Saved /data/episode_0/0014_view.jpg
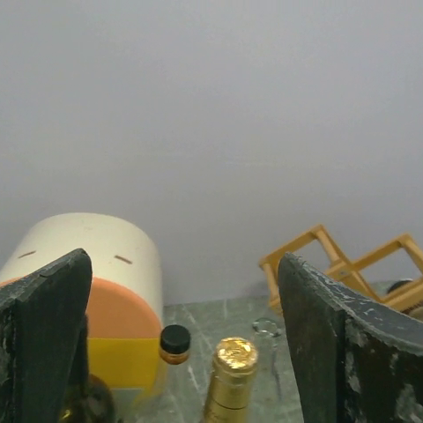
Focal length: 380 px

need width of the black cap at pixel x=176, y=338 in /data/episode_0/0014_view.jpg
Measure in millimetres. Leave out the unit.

27

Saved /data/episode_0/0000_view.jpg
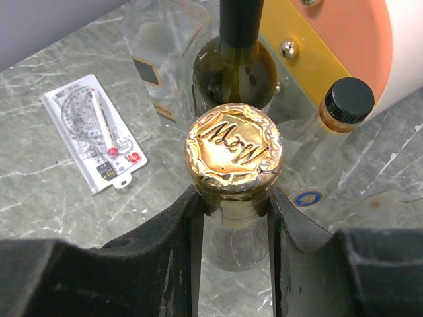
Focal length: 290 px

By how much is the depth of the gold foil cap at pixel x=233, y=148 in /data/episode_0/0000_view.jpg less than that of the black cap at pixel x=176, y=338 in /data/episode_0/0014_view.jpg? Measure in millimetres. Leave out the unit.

240

